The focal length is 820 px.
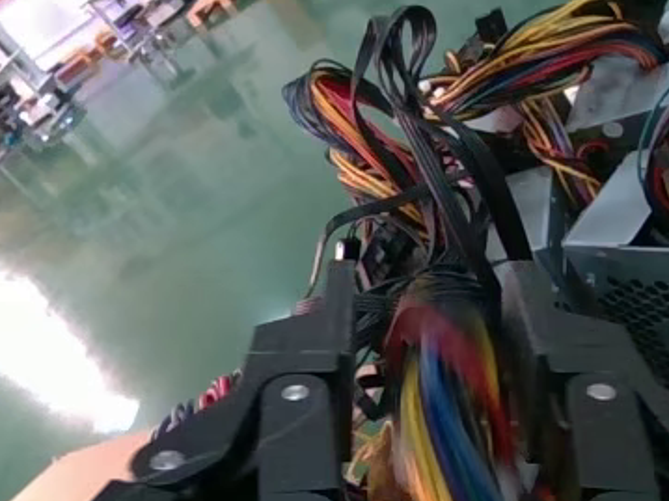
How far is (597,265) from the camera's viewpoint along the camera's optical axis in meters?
0.325

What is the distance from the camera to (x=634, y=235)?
308 millimetres

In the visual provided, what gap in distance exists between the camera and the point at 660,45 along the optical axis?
1.263 feet

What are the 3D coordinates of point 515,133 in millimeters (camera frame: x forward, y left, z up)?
(396, -89, 57)

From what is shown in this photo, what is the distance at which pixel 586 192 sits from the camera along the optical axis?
14.78 inches

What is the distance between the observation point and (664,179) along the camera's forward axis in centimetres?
29.4

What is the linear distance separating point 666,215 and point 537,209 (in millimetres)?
77

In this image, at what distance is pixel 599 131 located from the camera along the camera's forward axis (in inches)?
15.12

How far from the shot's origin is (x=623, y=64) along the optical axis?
0.392 meters

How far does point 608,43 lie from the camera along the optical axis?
14.35 inches

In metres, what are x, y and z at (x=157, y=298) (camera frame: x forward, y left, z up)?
(3.599, 0.769, -0.215)

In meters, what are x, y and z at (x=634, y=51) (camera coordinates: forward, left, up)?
(0.373, -0.139, 0.092)

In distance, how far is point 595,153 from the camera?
0.385 meters
